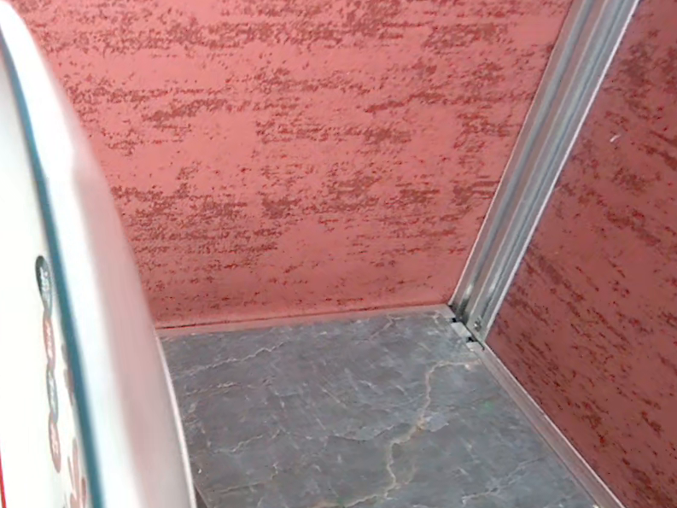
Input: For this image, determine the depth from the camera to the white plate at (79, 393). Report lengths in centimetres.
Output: 5.8 centimetres
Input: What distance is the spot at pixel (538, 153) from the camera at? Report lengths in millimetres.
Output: 604 millimetres
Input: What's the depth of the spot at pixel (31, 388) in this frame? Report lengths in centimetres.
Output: 17.9 centimetres
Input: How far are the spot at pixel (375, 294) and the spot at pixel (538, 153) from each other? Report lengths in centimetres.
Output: 19.6 centimetres
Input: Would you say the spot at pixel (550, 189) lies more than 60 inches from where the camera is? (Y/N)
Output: N
